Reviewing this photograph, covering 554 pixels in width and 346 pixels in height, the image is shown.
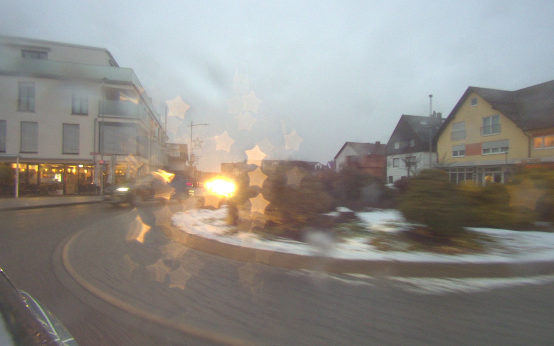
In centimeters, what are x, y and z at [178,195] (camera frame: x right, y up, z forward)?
(-525, -128, 1600)

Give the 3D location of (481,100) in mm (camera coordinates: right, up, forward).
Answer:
(24111, 8004, 33204)

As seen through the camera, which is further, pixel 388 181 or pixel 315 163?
pixel 315 163

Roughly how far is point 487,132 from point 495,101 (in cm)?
341

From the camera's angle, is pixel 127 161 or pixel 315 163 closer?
pixel 315 163

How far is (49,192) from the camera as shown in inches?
931

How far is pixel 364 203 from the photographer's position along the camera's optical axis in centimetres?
894

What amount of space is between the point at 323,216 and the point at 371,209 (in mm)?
2374

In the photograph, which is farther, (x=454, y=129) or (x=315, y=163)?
(x=454, y=129)

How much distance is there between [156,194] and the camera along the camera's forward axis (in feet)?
48.7

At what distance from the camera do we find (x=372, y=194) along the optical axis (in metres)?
8.93

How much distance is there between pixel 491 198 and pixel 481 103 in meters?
34.3

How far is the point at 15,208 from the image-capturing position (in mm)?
14217

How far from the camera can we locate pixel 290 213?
6.39m

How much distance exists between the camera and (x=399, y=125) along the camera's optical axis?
48.5m

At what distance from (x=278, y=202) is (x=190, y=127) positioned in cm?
3262

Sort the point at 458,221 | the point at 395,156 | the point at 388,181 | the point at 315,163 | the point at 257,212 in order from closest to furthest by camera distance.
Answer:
the point at 458,221, the point at 257,212, the point at 388,181, the point at 315,163, the point at 395,156

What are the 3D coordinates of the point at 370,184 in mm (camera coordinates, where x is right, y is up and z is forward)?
(2989, -389, 8830)

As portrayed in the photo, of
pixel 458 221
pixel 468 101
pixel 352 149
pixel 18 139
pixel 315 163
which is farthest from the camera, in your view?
pixel 352 149

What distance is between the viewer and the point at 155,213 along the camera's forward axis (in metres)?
11.4

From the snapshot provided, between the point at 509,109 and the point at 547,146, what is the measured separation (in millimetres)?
5620

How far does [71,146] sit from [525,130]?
41647 millimetres

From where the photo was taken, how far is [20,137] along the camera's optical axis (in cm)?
2273
